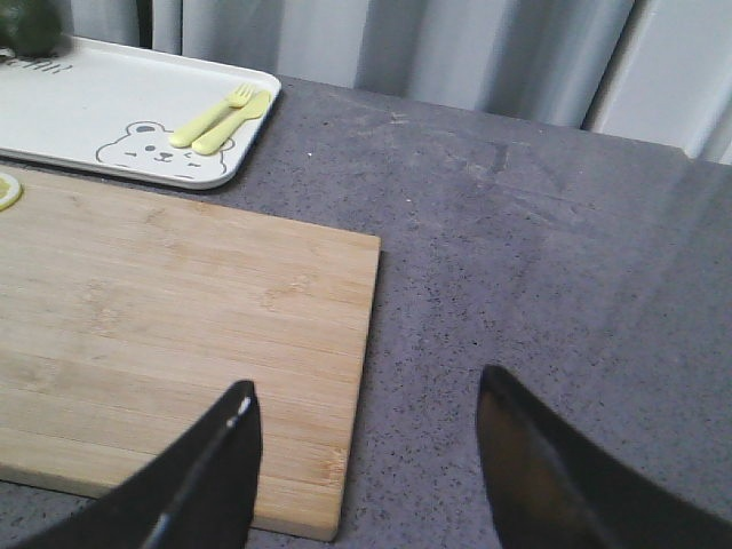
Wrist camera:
- nearer to lens (the spot at (644, 390) / the spot at (375, 18)): The spot at (644, 390)
- more remote of the spot at (153, 491) and the spot at (97, 71): The spot at (97, 71)
- the spot at (453, 450) distance from viewpoint: 329 mm
- camera distance difference the spot at (422, 280) vs the spot at (706, 460): 97 mm
- line length the spot at (453, 450) to the spot at (706, 460): 161 mm
- est. distance the spot at (97, 71) to the spot at (153, 491): 678 mm
